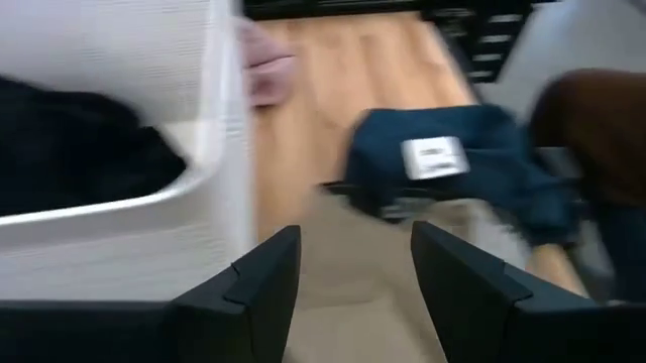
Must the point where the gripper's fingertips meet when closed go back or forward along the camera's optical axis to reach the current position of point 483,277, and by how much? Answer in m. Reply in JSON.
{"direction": "back", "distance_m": 0.041}

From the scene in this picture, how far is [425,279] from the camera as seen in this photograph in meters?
0.093

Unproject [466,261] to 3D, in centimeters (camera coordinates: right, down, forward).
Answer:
(3.3, 1.8, 7.7)

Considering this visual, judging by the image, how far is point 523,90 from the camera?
1.561 m

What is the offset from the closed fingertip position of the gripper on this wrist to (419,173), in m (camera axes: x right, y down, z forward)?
(0.072, -0.029, 0.178)

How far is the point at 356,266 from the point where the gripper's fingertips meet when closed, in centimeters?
17.3

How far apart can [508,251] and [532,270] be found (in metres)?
0.104

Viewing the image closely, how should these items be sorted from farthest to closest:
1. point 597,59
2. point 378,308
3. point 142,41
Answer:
point 597,59 > point 142,41 > point 378,308

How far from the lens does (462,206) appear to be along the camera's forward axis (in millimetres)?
286

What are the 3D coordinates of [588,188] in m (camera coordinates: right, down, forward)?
(0.549, 0.006, 0.674)

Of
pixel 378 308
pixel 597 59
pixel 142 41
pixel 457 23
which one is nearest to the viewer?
pixel 378 308

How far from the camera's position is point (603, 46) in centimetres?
181.1

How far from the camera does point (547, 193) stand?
1.007 ft

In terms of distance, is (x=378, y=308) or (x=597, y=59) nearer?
(x=378, y=308)

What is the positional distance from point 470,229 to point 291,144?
0.813ft

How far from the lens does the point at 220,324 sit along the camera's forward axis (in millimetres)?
48

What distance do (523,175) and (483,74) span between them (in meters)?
0.545

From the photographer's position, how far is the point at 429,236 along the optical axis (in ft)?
0.308

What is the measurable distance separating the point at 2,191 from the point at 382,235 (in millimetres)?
323

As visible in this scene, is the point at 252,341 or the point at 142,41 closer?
the point at 252,341

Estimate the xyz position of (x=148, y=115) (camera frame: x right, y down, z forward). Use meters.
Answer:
(-0.222, -0.087, 0.408)

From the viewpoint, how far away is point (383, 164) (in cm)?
29.1

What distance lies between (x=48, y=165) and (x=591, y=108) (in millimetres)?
818

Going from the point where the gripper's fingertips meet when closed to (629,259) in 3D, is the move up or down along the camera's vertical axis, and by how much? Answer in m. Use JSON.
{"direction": "down", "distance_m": 0.122}

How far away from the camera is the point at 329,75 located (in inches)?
20.21

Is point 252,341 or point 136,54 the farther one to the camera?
point 136,54

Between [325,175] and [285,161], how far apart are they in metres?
0.055
